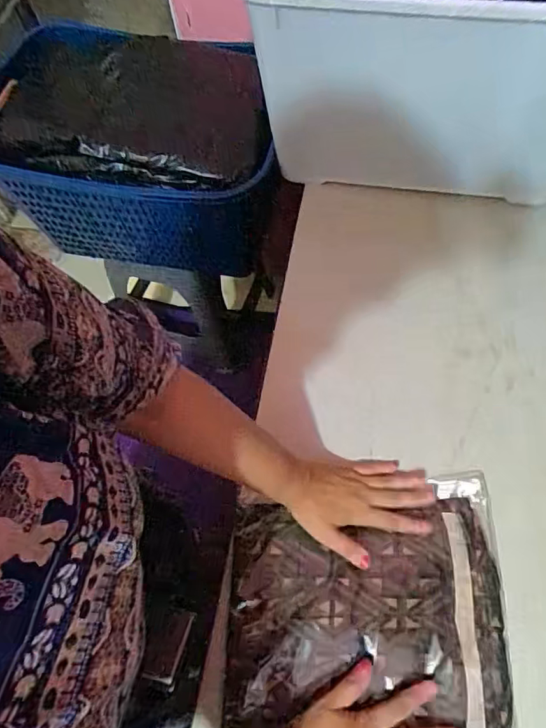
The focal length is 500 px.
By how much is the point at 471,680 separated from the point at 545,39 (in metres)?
0.716

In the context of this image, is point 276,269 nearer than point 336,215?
No

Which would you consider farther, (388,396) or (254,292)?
(254,292)

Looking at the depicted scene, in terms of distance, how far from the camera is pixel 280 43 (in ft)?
2.059

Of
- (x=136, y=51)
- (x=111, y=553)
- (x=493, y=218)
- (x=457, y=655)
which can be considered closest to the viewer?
(x=111, y=553)

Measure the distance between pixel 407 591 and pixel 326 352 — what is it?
31.4cm

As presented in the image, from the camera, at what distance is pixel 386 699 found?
520 millimetres

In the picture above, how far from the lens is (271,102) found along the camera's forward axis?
727 millimetres

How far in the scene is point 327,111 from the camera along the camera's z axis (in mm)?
724

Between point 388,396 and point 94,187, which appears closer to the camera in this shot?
point 388,396

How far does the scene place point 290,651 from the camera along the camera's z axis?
548 millimetres

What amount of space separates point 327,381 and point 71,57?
0.821 metres

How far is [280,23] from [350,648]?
28.43 inches

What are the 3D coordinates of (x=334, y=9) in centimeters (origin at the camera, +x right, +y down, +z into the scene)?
(7.1, -41.2, 56.1)

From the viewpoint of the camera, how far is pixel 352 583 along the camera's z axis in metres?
0.572

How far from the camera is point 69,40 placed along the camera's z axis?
959mm

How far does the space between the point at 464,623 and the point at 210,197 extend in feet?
2.341

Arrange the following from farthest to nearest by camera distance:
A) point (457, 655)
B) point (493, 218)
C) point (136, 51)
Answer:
point (136, 51), point (493, 218), point (457, 655)

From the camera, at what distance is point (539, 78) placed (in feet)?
1.975

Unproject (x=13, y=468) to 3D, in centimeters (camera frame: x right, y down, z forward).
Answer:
(-13.5, 5.4, 28.0)

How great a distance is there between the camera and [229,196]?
33.40 inches

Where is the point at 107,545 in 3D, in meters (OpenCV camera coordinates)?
(-0.101, 0.111, 0.325)

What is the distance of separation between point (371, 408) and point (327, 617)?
0.874 ft
